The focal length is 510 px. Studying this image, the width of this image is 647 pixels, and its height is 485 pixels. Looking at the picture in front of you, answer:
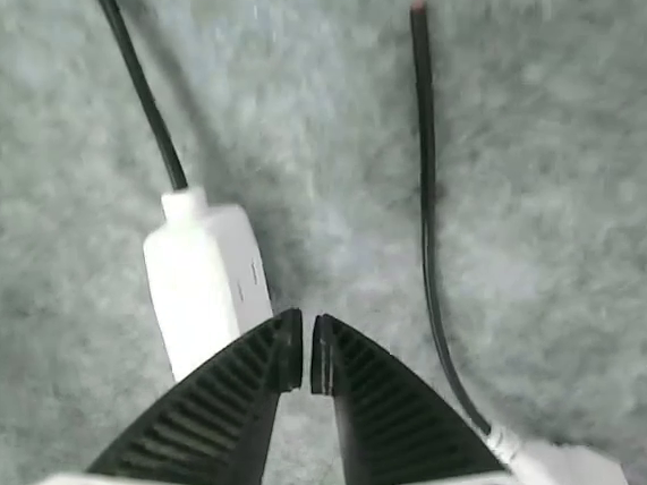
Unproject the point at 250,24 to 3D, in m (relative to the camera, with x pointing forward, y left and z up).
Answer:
(0.133, 0.019, 0.056)

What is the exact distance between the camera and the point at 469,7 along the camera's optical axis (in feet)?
0.407

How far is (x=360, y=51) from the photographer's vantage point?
132 mm

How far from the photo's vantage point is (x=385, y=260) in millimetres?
157

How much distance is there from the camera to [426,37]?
125 millimetres

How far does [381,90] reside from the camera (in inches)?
5.32

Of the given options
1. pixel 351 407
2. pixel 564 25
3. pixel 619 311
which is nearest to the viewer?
pixel 351 407

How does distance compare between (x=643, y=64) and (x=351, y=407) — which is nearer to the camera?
(x=351, y=407)

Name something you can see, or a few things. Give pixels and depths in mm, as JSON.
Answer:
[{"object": "white block", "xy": [205, 281], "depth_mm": 137}]

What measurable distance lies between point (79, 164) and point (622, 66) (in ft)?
0.494

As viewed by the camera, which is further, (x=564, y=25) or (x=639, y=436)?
(x=639, y=436)

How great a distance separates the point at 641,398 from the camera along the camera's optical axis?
0.174 metres

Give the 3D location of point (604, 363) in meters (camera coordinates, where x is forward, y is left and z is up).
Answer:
(0.167, -0.091, -0.039)

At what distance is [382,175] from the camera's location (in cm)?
14.6

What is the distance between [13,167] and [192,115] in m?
0.058

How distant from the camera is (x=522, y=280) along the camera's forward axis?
0.156m

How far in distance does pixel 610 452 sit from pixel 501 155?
0.126 meters
